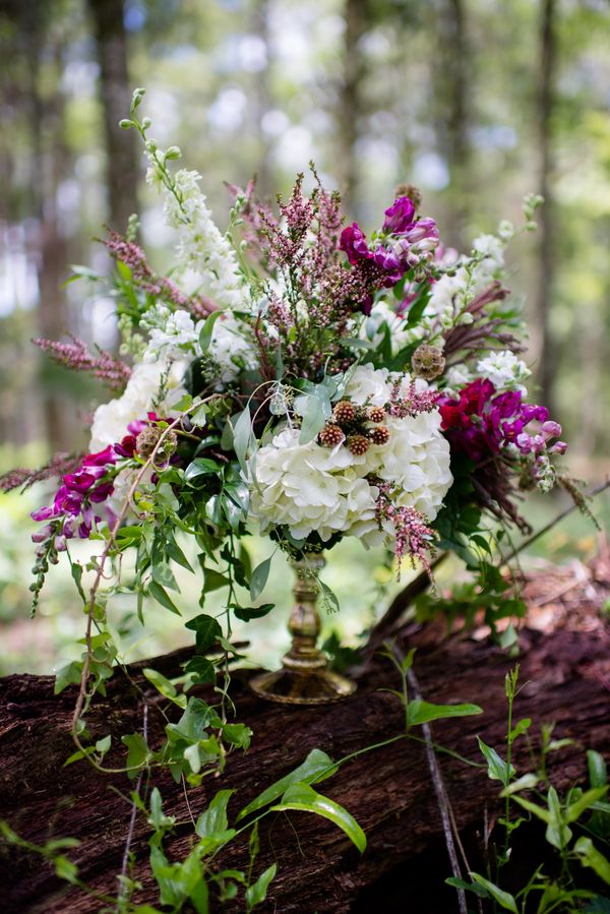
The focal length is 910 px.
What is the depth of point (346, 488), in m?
0.737
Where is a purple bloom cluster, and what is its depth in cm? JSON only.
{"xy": [496, 422], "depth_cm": 77.8}
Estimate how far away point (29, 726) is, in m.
0.719
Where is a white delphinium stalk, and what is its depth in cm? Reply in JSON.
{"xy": [199, 235], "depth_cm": 81.1}
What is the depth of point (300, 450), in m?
0.731
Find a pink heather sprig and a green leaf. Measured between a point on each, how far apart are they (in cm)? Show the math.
Pink heather sprig: at (154, 280), depth ≈ 86.1 cm
Green leaf: at (300, 774), depth ≈ 71.6 cm
Difference across the image ≈ 43.8 cm
Depth difference = 86.1 - 71.6 = 14.5 cm
Total distance = √(difference across the image² + depth difference²) = √(43.8² + 14.5²) = 46.1 cm
